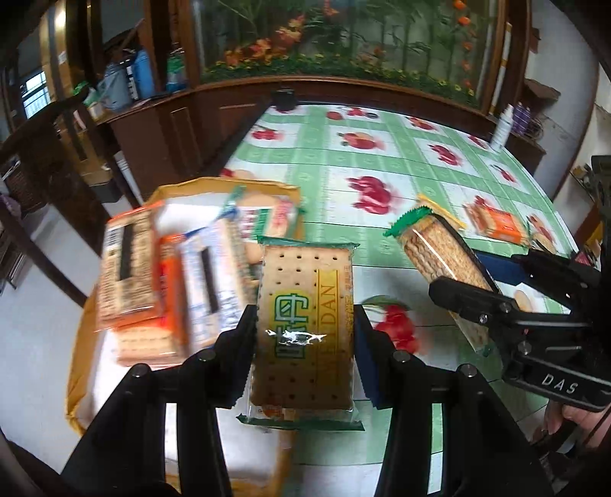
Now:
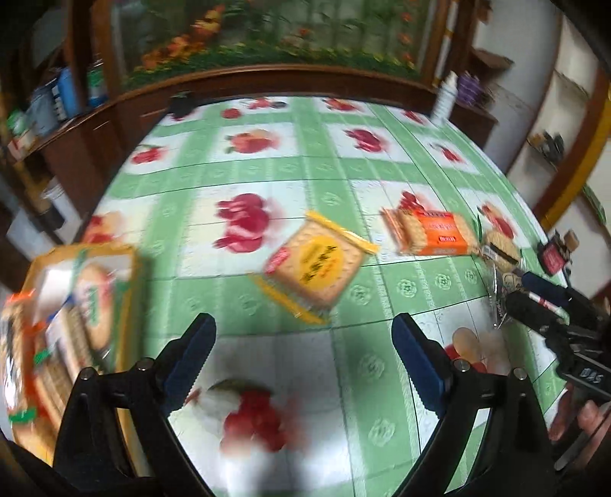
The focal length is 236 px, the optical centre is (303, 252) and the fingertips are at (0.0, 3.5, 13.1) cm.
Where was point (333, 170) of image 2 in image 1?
[427, 172]
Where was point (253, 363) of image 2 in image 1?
[394, 289]
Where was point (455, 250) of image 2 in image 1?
[513, 238]
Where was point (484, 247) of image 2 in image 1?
[532, 241]
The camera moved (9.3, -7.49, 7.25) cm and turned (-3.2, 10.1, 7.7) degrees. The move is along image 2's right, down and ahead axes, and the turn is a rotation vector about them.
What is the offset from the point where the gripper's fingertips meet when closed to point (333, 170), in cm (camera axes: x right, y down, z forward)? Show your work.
Same point in image 1: (427, 172)
Lens distortion: too large to triangulate
Depth by eye ≈ 31.4 cm
Right of the camera ≈ 4.3 cm
Down from the camera ≈ -11.5 cm
Offset = (right, down, depth) - fingertips = (4.3, -11.5, 31.4) - (0.0, 3.5, 13.1) = (4.3, -15.0, 18.3) cm
Is that point where the fingertips would close? no
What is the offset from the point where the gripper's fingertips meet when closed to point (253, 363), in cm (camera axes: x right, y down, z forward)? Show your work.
Same point in image 1: (394, 289)
Lens distortion: too large to triangulate
Depth by eye ≈ 16.6 cm
Right of the camera ≈ -3.8 cm
Down from the camera ≈ 8.6 cm
Offset = (right, down, depth) - fingertips = (-3.8, 8.6, 16.6) - (0.0, 3.5, 13.1) = (-3.8, 5.1, 3.5) cm
Is that point where the fingertips would close? no
